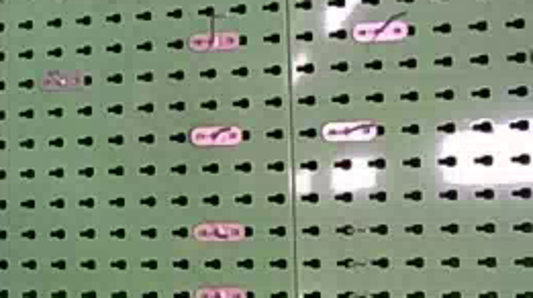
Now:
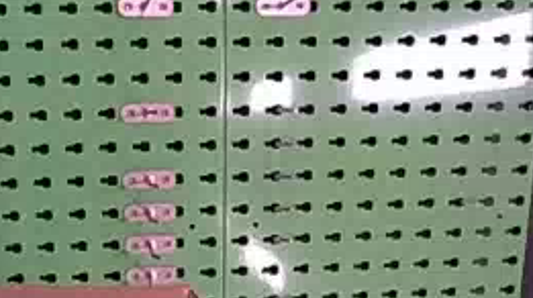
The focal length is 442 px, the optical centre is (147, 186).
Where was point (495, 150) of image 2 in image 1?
out of view
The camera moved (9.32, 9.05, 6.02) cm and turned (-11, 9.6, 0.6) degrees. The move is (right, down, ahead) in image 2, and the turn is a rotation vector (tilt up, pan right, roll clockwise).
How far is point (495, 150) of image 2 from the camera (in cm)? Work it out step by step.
In image 1: out of view, so can't triangulate
Estimated depth ≈ 66.9 cm
